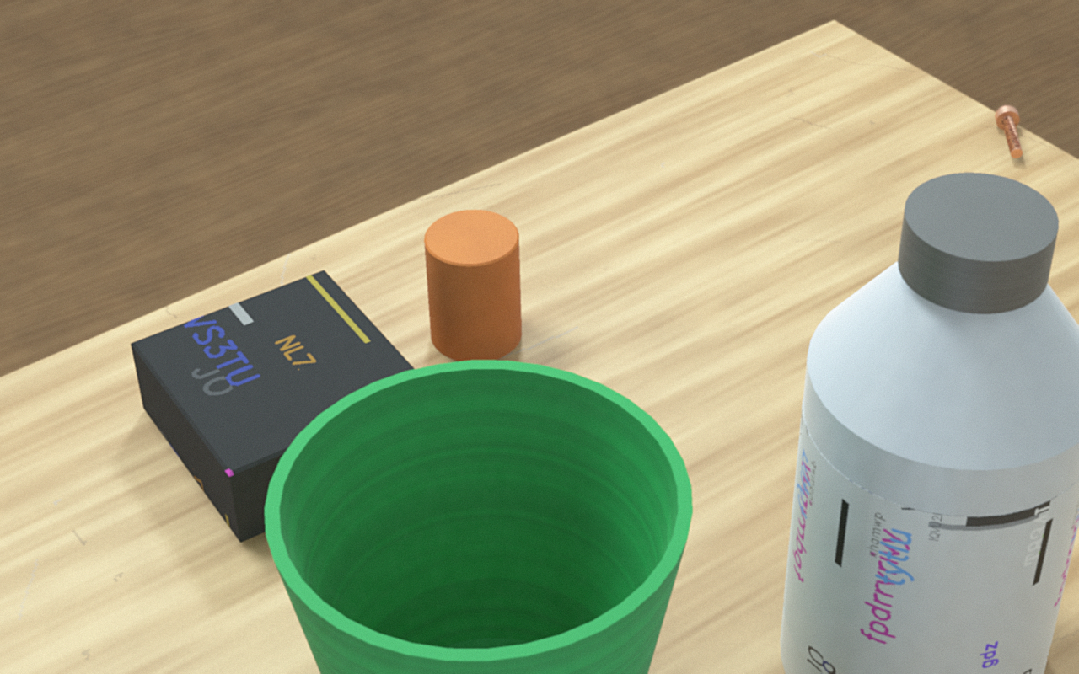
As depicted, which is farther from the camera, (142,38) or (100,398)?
(142,38)

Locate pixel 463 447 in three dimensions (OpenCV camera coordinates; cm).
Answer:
(-1.7, 2.5, 42.8)

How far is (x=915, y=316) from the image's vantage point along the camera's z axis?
37.6 centimetres

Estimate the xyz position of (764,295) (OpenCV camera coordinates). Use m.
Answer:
(0.067, -0.012, 0.563)

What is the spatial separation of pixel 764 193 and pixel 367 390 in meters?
0.227

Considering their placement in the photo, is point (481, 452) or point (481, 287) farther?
point (481, 287)

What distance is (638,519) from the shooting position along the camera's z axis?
1.353 ft

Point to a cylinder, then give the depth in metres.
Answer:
(474,285), 0.523 metres

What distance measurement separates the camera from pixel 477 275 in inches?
20.49

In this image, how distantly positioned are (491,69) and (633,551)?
204.5 cm

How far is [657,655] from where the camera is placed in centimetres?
45.6

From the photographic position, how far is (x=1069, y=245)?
58.0cm

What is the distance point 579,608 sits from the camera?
441 millimetres

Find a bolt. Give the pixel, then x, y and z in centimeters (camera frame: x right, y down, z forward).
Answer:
(1009, 125), at (15.5, -7.0, 62.2)

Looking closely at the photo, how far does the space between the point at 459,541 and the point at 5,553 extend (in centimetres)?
12.7

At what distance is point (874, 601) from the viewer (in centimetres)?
40.5

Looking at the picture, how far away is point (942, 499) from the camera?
1.246ft

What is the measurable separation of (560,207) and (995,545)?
244 mm

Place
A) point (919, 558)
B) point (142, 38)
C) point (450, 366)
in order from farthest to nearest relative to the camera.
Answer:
point (142, 38) → point (450, 366) → point (919, 558)
